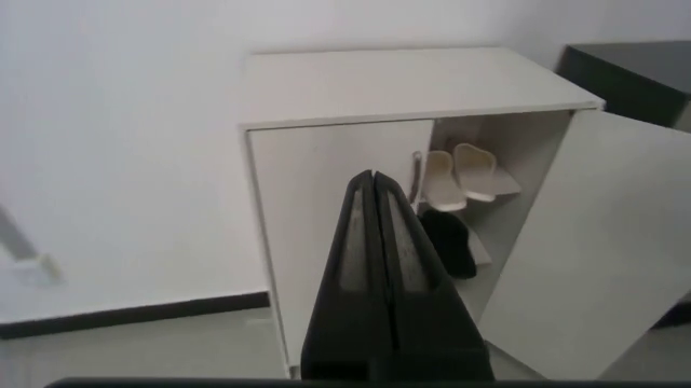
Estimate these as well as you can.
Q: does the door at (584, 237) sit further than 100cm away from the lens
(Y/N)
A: N
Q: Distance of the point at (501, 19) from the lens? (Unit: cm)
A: 64.8cm
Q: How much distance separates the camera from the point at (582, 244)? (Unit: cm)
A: 58.0cm
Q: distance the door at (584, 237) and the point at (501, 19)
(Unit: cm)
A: 41.6cm
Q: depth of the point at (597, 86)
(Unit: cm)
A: 63.7cm
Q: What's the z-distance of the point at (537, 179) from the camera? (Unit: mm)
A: 610mm
